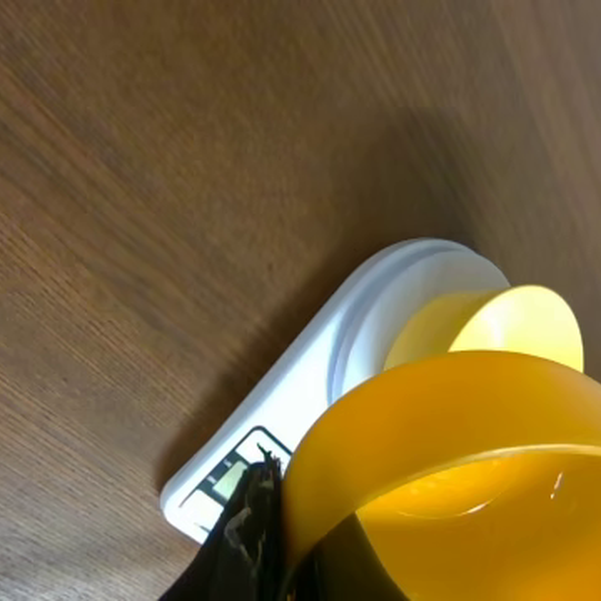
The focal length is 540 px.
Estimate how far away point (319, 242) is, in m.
0.289
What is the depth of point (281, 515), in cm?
7.6
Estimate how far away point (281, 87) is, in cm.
26.1
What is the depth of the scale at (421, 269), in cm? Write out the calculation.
True span ≈ 20.6 cm
Edge pixels: (161, 504), (467, 248)
Apparent span = √((467 − 161)² + (504 − 248)²) = 399 px
Depth = focal length × true span ÷ apparent span = 540 × 20.6 ÷ 399 = 27.9 cm
